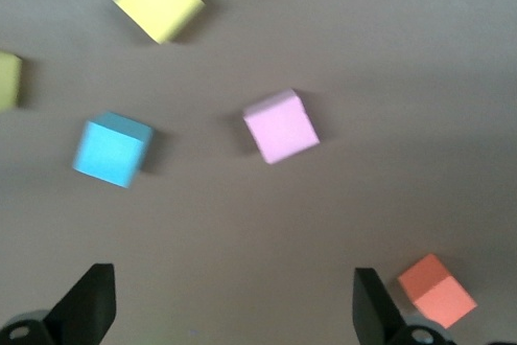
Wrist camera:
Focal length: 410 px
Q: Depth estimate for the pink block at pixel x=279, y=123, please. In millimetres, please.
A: approximately 456 millimeters
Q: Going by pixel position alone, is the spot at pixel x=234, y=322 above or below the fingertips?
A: below
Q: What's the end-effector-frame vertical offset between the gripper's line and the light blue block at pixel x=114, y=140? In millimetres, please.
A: 29 millimeters up
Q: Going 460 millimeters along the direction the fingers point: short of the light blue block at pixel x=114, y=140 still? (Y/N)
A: N
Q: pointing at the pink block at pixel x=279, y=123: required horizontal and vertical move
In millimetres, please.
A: 31 millimeters to the right / 48 millimeters up
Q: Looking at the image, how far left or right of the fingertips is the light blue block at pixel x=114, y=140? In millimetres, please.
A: 154 millimeters to the left
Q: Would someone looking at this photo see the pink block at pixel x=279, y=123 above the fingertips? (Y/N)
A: Y
